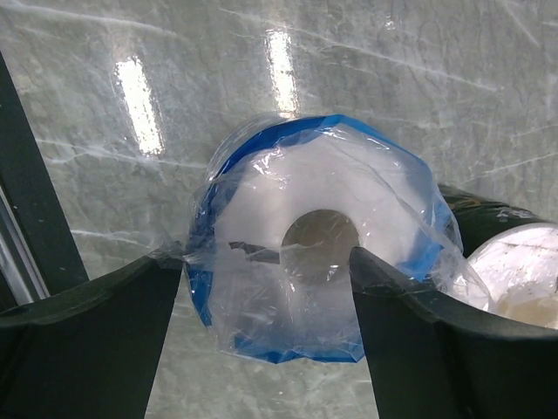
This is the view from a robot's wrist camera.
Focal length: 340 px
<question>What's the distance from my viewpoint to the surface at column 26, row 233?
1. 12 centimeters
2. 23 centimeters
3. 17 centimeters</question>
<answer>2</answer>
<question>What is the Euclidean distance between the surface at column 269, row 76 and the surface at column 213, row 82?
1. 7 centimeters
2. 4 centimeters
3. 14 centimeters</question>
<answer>2</answer>
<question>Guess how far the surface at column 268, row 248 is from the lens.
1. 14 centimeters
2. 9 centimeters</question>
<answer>1</answer>
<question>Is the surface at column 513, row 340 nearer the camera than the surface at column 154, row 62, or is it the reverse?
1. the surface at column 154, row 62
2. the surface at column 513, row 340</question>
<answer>2</answer>
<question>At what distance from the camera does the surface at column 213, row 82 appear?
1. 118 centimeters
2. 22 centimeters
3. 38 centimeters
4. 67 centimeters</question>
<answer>2</answer>
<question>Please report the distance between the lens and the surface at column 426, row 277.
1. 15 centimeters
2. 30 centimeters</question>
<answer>1</answer>
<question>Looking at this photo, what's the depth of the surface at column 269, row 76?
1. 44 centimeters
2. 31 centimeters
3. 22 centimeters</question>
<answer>3</answer>
